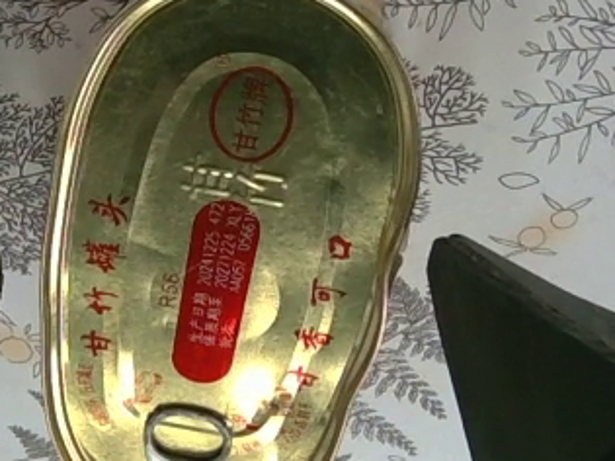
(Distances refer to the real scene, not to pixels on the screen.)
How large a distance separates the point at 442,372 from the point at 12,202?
12.9 cm

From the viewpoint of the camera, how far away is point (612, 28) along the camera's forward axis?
0.172 metres

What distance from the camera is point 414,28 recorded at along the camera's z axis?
171 millimetres

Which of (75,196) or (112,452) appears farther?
(112,452)

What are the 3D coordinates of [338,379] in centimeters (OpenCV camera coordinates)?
(0.6, 3.2, 17.2)

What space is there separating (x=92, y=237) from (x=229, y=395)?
51mm

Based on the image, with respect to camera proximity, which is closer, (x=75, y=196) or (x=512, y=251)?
(x=75, y=196)

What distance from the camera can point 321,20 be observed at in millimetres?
126

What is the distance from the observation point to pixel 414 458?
248 mm

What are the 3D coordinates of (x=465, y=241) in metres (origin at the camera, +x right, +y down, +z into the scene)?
(0.029, 0.002, 0.148)

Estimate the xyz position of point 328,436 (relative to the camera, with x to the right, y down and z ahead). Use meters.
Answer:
(0.004, 0.046, 0.180)

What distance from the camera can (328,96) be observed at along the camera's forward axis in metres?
0.134

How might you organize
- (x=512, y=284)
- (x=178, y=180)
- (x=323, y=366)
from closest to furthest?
1. (x=512, y=284)
2. (x=178, y=180)
3. (x=323, y=366)

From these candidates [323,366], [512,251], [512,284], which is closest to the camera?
[512,284]

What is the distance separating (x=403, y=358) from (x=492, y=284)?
0.348 feet

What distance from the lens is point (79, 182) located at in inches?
5.77

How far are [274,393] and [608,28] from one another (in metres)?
0.109

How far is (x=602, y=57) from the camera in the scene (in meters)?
0.176

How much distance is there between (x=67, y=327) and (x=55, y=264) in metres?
0.018

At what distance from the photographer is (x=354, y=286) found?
15.8 centimetres

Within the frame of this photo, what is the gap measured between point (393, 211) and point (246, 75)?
0.125ft

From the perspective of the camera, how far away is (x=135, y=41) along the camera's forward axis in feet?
0.423

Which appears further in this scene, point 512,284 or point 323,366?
point 323,366
